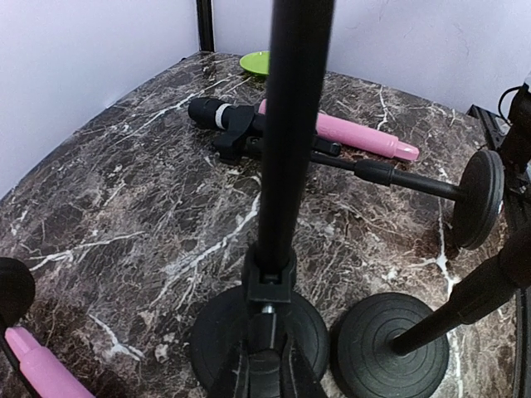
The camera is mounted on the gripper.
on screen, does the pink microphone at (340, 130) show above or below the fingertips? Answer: Above
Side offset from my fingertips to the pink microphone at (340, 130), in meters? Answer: Right: 0.107 m
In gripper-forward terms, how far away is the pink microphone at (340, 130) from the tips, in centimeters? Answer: 31.4 cm
